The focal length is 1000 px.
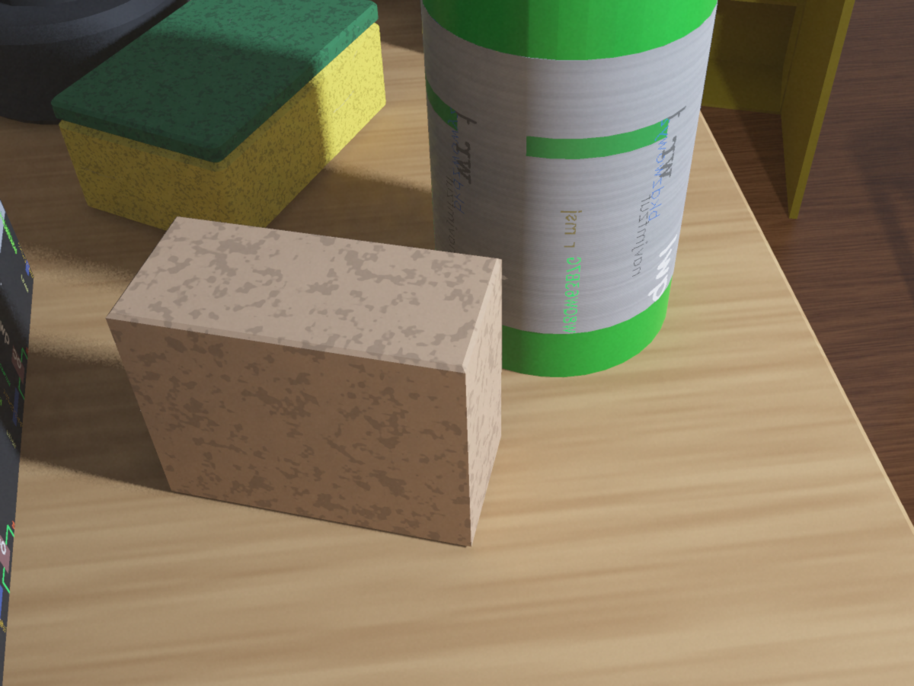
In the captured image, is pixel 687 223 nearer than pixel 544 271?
No

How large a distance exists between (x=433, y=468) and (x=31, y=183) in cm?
18.7

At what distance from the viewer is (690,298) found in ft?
0.86

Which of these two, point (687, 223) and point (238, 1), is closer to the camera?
point (687, 223)

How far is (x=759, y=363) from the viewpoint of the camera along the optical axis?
0.25 metres

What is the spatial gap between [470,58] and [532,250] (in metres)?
0.04

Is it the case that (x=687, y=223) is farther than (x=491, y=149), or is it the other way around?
(x=687, y=223)

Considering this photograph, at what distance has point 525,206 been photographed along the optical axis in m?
0.21

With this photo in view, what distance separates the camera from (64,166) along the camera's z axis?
1.034ft

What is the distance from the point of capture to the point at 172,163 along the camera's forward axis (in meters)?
0.27

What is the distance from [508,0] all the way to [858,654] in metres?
0.14

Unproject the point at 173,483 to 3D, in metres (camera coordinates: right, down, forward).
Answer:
(-0.063, 0.031, 0.220)

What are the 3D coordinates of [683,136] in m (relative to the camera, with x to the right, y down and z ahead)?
(0.048, -0.043, 0.210)

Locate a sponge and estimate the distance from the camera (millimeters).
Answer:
(223, 109), 267 millimeters

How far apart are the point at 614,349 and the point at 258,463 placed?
3.54 inches

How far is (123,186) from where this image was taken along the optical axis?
11.12 inches

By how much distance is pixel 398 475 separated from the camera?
0.20 m

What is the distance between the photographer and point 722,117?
2.02m
